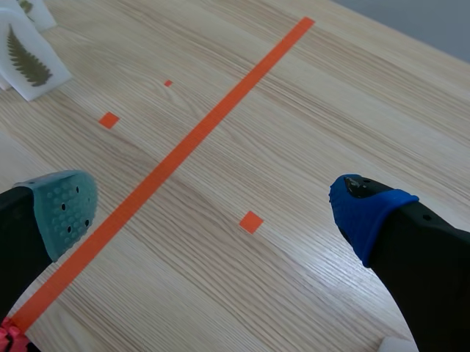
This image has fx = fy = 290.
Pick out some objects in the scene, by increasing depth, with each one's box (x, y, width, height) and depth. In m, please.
white card with fern: [0, 6, 71, 95]; 0.332 m
white object: [0, 76, 11, 14]; 0.361 m
white object: [27, 0, 30, 32]; 0.415 m

